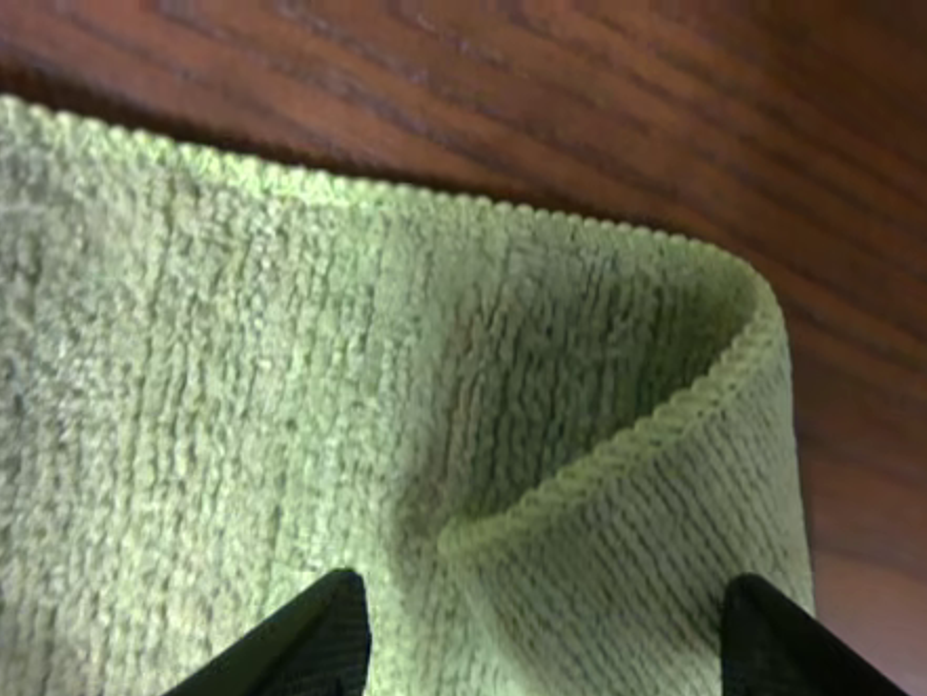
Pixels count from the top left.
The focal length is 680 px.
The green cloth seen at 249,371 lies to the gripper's left.
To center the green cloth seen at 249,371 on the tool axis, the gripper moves 0.044 m left and 0.029 m up.
